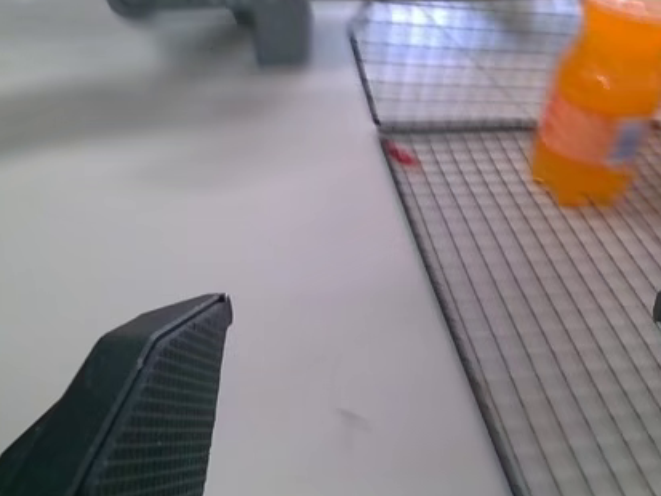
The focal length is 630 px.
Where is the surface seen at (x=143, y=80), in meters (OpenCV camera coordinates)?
(-0.133, -0.119, 0.468)

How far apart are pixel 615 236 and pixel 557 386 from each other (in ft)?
0.42

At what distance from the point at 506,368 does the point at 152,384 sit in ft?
0.77

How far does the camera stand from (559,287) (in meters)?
0.33

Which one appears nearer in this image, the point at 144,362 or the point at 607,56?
the point at 144,362

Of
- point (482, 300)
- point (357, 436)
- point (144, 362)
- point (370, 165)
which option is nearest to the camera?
point (144, 362)

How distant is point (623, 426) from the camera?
258 mm

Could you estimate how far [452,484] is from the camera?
235 millimetres

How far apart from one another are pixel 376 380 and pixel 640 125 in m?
0.22

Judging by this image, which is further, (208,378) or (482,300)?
(482,300)

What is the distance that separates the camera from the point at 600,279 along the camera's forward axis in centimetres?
33.1

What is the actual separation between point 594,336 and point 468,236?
3.58 inches

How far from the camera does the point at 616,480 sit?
0.782 ft

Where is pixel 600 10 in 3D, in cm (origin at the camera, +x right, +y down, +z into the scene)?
(14.2, -12.5, 32.6)

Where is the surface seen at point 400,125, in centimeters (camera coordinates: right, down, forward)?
(5.0, -8.5, 44.3)

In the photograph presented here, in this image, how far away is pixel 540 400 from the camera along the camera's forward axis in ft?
0.88

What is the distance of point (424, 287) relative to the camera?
32.1 centimetres

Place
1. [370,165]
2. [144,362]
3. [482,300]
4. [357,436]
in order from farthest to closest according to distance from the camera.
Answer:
[370,165]
[482,300]
[357,436]
[144,362]

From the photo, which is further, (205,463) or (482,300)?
(482,300)

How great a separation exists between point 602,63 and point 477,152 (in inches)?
4.15

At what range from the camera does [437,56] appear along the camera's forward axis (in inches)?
21.11

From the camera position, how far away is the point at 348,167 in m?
0.40
